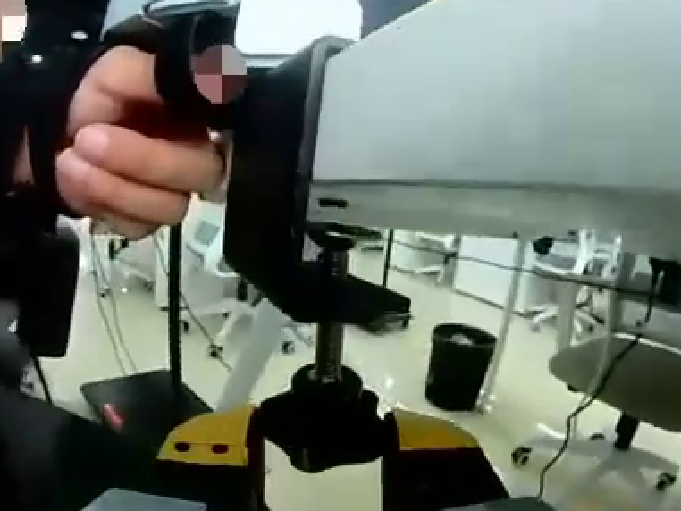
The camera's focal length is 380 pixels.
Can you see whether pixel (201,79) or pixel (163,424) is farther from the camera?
It's pixel (163,424).
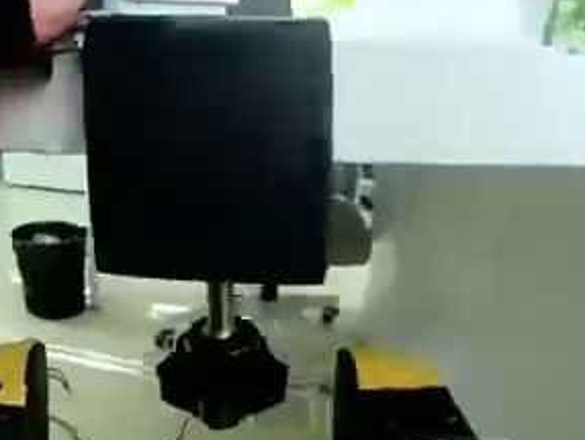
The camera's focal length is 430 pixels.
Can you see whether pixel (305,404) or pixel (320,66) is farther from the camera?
It's pixel (305,404).
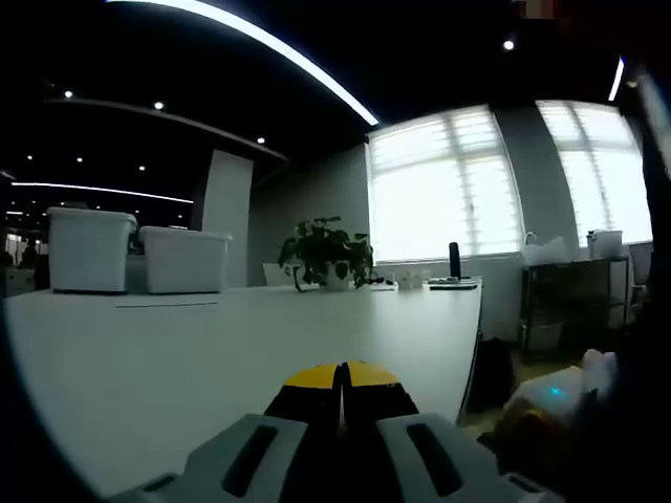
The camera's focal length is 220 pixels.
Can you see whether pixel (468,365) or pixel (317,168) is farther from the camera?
It's pixel (317,168).
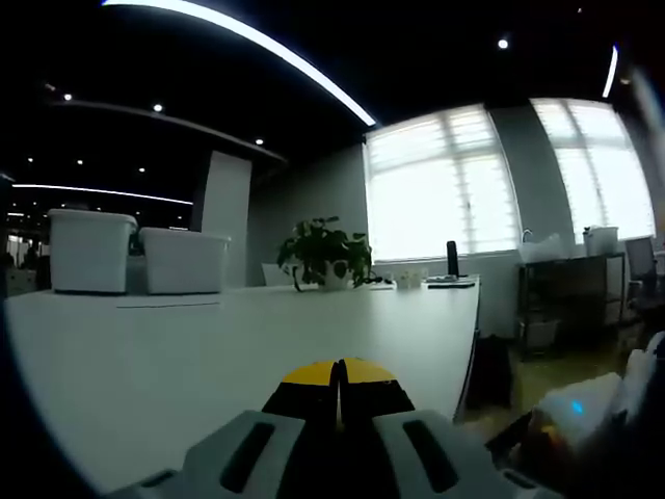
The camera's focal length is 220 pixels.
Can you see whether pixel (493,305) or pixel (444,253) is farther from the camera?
It's pixel (444,253).
